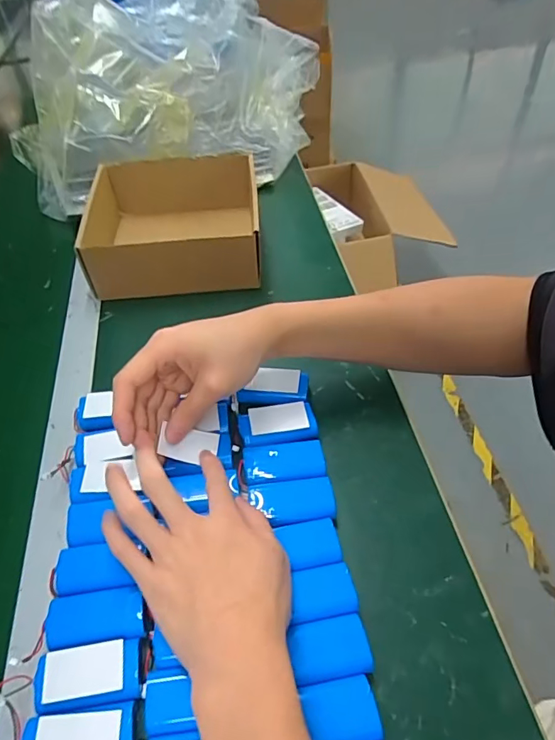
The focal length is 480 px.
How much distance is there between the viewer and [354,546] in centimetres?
35.5

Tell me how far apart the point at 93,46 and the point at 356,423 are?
61.2cm

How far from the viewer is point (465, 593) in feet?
1.084

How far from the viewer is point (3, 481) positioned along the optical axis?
1.356 feet

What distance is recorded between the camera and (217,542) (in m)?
0.304

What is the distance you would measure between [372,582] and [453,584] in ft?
0.189

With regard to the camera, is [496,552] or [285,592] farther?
[496,552]

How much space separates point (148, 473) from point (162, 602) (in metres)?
0.086

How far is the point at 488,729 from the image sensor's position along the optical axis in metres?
0.273

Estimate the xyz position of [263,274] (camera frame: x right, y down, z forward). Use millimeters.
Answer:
(-18, -108, 598)

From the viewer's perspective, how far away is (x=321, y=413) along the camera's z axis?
0.452 m

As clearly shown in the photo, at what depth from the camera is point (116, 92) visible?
672mm

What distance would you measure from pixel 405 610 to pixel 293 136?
0.653 metres

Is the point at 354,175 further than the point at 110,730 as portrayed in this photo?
Yes

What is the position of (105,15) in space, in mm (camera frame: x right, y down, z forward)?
(-218, -437, 665)

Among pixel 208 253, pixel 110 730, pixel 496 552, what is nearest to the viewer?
pixel 110 730

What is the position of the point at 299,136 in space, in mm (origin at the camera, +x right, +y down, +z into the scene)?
(30, -329, 755)

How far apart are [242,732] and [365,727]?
0.312ft

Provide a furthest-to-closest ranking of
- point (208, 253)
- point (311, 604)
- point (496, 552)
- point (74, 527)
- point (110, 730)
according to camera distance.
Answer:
point (496, 552)
point (208, 253)
point (74, 527)
point (311, 604)
point (110, 730)

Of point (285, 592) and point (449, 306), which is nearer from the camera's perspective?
point (285, 592)

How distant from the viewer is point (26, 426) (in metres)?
0.462

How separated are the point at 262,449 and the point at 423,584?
16.3 centimetres

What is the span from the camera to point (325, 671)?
28.6 cm
